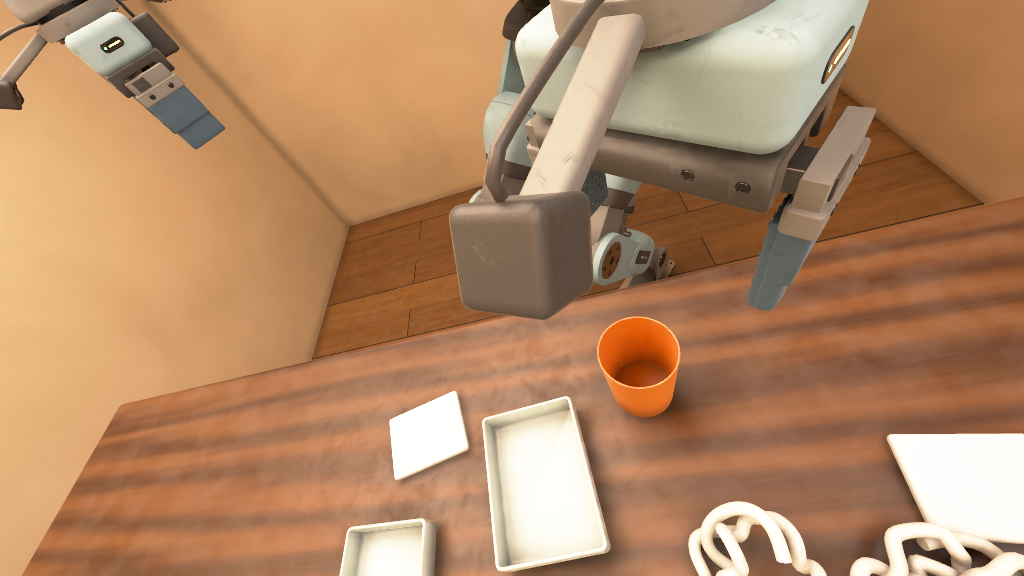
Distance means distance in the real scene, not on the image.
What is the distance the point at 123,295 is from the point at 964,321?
1675 mm

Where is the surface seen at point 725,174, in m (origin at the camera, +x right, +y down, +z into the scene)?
(0.067, -0.036, 0.122)

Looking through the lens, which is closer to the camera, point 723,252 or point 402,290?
point 723,252

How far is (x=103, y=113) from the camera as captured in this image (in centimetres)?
112.6

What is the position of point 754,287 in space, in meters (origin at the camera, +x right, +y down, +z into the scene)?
(0.101, 0.000, 0.161)

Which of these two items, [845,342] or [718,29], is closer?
[718,29]

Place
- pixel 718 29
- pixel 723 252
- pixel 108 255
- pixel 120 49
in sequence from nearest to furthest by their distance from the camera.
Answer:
pixel 718 29, pixel 120 49, pixel 108 255, pixel 723 252

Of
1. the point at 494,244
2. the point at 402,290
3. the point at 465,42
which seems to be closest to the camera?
the point at 494,244

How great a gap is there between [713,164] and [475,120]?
1.794 metres

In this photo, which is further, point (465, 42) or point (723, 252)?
point (465, 42)

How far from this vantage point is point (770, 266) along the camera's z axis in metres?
0.146

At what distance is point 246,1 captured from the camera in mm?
1355

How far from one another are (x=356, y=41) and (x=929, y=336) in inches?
70.29

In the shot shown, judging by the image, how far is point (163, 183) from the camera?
49.03 inches

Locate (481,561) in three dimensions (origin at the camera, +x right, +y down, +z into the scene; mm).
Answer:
(-31, 281, 396)

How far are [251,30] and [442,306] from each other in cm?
124.4

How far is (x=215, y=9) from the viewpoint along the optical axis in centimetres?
136.8

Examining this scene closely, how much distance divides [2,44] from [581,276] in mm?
1647

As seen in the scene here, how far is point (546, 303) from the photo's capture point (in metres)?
0.074

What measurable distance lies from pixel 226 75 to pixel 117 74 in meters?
1.548

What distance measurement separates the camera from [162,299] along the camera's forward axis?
1.161 metres

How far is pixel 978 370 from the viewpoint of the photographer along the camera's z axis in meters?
0.362

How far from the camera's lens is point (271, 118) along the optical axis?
1.685m
